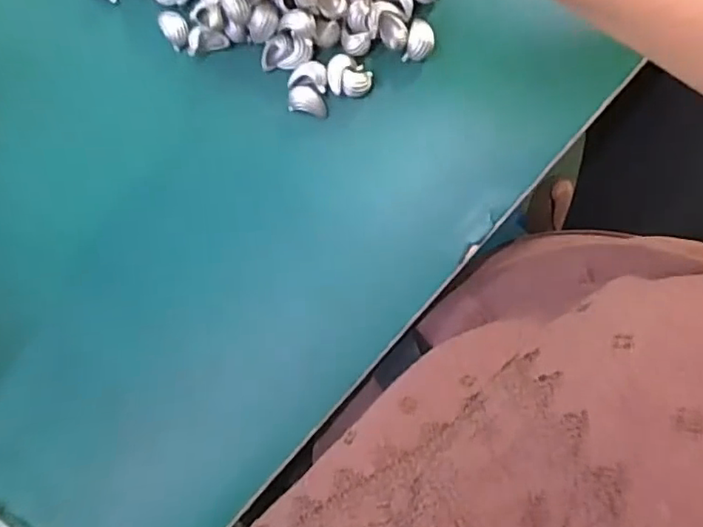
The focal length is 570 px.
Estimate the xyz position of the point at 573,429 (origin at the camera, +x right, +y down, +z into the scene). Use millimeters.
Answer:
(65, 48, 161)

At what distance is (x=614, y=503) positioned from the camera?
0.142m

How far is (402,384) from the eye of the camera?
9.26 inches

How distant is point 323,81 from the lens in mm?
284

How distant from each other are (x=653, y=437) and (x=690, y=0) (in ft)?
0.425

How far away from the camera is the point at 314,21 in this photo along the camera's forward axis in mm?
276

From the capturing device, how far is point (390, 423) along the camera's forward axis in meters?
0.225

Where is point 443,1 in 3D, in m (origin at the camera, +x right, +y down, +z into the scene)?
(0.046, -0.125, 0.274)

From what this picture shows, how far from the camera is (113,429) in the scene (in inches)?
15.29

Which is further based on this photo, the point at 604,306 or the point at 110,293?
the point at 110,293

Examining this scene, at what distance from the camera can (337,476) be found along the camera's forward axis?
217mm

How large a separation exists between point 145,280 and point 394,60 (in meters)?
0.226

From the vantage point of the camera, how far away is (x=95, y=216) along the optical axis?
0.366 metres

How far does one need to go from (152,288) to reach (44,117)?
0.407 ft

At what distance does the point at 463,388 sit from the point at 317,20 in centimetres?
18.5

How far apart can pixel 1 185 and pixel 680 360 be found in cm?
35.0

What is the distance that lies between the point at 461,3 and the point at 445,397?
0.185m

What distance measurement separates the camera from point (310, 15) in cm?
27.6

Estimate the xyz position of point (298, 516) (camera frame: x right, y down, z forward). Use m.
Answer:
(-0.018, 0.095, 0.214)
